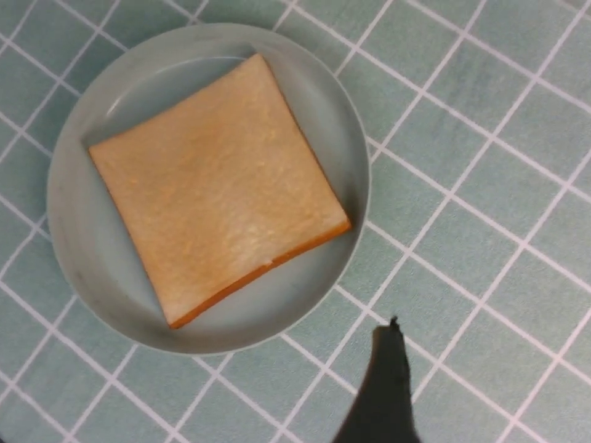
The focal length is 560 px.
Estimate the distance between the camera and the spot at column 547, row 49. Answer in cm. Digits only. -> 30.7
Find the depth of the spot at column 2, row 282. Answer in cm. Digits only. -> 35.4
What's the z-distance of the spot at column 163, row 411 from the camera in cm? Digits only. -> 32.2
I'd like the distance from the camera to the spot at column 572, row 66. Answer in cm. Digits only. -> 30.3
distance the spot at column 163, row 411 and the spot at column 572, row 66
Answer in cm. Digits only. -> 30.0
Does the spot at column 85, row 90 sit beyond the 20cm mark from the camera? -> Yes.
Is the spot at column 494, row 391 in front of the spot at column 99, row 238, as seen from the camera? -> Yes.
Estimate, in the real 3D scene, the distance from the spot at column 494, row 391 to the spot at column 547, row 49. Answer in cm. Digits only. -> 19.0
